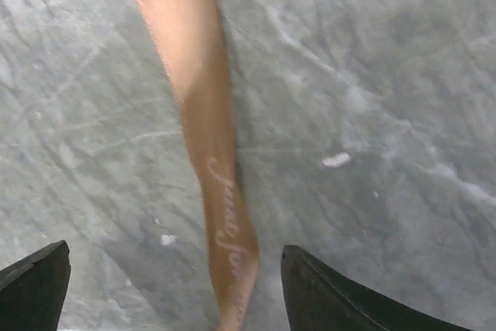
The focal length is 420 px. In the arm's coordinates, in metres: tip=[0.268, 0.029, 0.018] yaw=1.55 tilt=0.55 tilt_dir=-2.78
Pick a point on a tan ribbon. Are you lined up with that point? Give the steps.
Tan ribbon: pixel (176, 0)
Spot straight below the gripper: (180, 240)
Offset right in the picture ≈ -0.001 m
Offset up in the picture ≈ 0.083 m
Picture right, in the arm's axes = (cos(yaw), sin(yaw)) = (cos(1.55), sin(1.55)) = (0.021, 1.000)
Picture up, in the arm's axes = (-sin(yaw), cos(yaw)) = (-1.000, 0.021)
Move = offset right × picture right + offset up × picture up = -0.001 × (0.021, 1.000) + 0.083 × (-1.000, 0.021) = (-0.083, 0.001) m
Target = tip + move = (0.268, 0.029) + (-0.083, 0.001) = (0.185, 0.030) m
Length of the move = √((-0.083)² + 0.001²) = 0.083 m
Lined up (within 0.02 m)? 0.083 ≥ 0.02, so no
